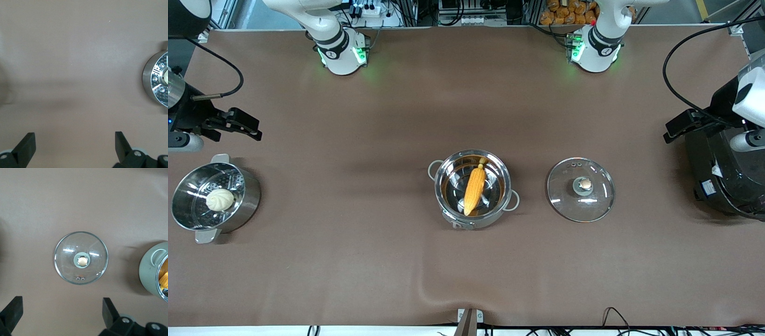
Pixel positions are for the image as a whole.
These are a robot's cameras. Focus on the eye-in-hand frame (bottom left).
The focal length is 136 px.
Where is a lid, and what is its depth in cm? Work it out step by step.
Pixel: (81, 273)
Endpoints: (54, 258), (108, 258)
Span in pixels = 108 − 54 = 54 px
Physical span ≈ 24.2 cm
Distance = focal length × physical span / span in pixels = 136 × 24.2 / 54 = 60.9 cm
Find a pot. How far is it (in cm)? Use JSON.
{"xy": [149, 273], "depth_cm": 53.0}
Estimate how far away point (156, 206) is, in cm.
59.3
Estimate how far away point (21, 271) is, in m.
0.607
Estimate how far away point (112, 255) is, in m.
0.613
